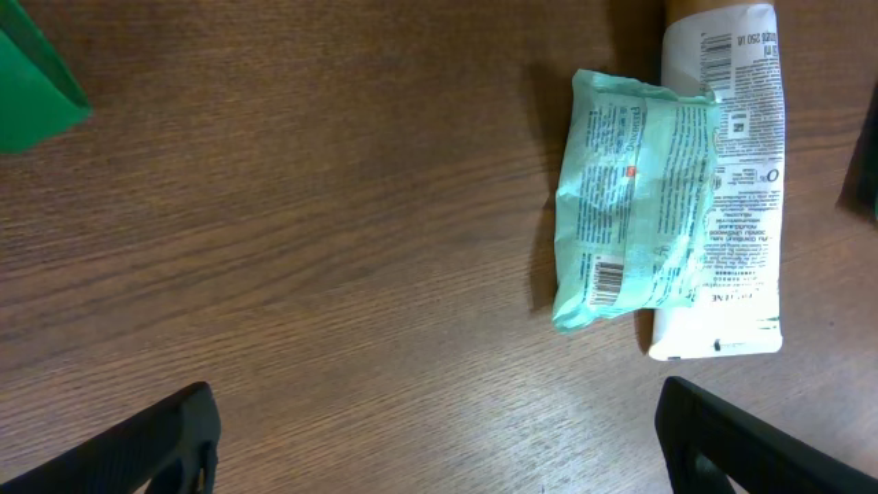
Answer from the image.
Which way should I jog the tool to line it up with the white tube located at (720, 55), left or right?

Right.

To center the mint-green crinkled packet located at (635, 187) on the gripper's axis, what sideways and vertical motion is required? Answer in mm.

Right by 94 mm, up by 4 mm.

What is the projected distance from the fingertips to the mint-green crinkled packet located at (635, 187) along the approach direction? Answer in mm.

~134 mm.

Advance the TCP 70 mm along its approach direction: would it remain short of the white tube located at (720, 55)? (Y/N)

Y.

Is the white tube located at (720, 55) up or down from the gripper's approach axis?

Up.

